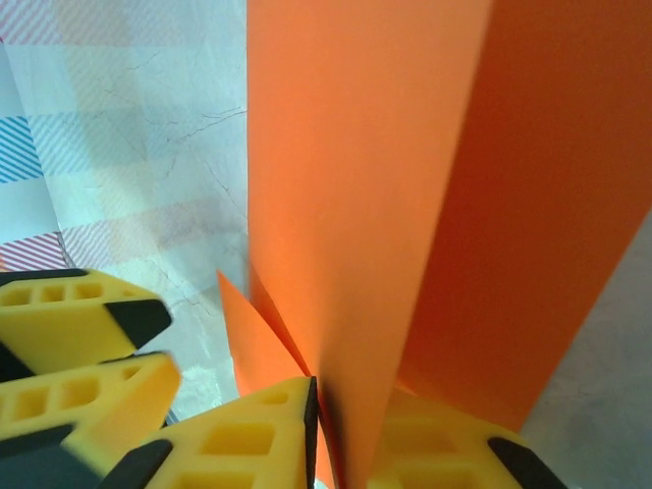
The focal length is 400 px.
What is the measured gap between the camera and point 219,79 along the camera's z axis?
0.410 ft

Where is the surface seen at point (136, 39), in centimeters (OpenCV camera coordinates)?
(-7.7, -8.7, 16.6)

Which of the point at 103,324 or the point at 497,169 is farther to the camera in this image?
the point at 103,324

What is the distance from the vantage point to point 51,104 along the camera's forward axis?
0.35 meters

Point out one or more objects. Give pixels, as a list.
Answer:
- orange paper (357,153)

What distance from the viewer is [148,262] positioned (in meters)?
0.25

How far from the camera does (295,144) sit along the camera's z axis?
3.88 inches

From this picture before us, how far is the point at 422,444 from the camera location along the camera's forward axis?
65 mm

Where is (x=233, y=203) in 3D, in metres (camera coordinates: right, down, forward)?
(-0.031, -0.015, 0.142)

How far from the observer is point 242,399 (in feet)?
0.25

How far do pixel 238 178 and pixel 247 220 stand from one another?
0.048ft

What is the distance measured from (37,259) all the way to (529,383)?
0.73 meters

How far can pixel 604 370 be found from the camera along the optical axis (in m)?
0.06

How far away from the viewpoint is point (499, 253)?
0.07 metres

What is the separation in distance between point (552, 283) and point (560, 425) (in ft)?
0.10

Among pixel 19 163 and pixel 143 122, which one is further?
pixel 19 163

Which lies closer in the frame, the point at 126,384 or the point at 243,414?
the point at 243,414

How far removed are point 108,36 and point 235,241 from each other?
0.424 ft
